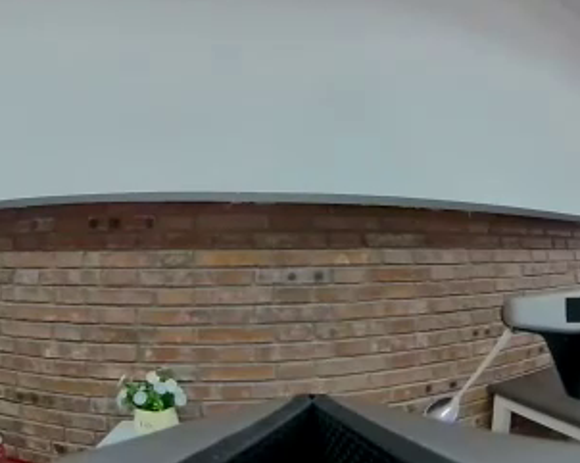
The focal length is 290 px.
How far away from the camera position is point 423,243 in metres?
0.946

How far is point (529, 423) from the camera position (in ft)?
2.604

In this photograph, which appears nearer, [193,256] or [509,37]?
[193,256]

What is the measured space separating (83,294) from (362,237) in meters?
0.909

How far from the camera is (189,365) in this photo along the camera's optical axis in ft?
2.589

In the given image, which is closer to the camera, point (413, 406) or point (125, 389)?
point (125, 389)

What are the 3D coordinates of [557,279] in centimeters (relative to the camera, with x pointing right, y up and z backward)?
(120.3, -19.4, -99.9)

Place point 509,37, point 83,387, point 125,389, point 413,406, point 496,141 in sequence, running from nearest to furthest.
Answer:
point 125,389 < point 83,387 < point 413,406 < point 496,141 < point 509,37

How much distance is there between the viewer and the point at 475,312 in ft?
3.023

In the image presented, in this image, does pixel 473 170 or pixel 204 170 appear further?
pixel 473 170

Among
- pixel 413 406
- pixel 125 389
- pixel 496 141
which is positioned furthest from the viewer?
pixel 496 141

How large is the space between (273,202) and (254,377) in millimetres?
541

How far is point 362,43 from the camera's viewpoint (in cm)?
90.6

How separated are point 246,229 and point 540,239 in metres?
1.231

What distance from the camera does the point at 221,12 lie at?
868mm

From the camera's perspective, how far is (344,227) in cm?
92.3

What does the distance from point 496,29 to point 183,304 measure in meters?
1.764

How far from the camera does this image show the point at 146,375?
2.520 ft

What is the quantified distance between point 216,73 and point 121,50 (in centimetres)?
34.2

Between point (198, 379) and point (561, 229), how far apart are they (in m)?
1.637

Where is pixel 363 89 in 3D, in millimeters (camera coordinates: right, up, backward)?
(231, 457, -868)

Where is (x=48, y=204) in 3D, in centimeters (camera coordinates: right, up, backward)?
(-80.4, 10.3, -82.1)

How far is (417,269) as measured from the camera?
92.4 cm
